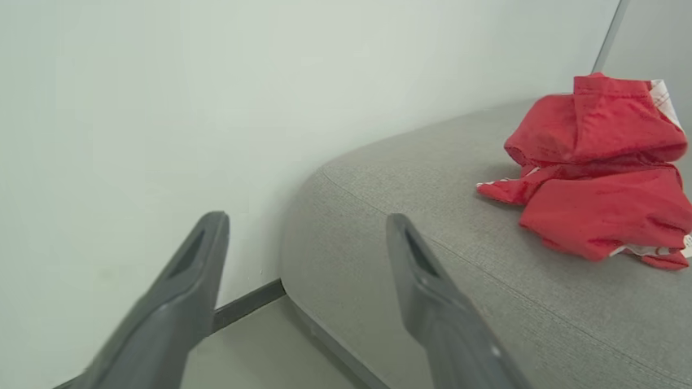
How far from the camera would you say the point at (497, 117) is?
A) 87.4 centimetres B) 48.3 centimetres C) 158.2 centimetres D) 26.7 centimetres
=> A)
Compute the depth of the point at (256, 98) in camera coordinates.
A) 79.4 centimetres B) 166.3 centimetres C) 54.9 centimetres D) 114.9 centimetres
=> C)
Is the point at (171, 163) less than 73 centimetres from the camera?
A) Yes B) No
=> A)
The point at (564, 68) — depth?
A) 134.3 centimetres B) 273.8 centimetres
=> A)
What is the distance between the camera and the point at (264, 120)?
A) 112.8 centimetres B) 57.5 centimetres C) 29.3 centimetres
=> B)
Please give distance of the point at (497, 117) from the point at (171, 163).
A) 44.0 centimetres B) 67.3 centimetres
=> B)
